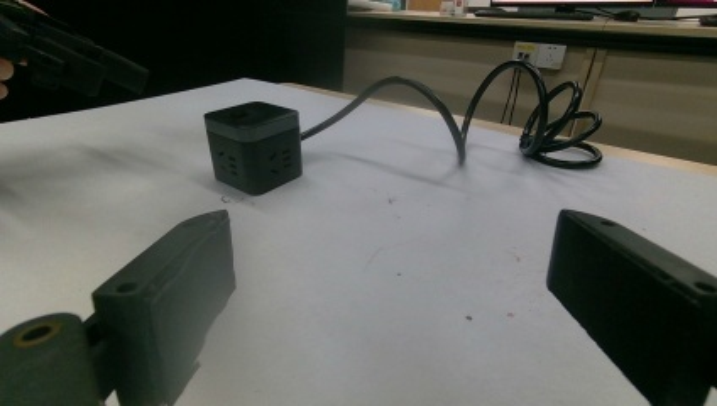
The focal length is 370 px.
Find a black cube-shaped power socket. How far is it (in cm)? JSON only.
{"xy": [252, 129], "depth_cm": 26.8}
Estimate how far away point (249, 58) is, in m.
1.11
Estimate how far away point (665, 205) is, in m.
0.28
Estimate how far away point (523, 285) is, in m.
0.21
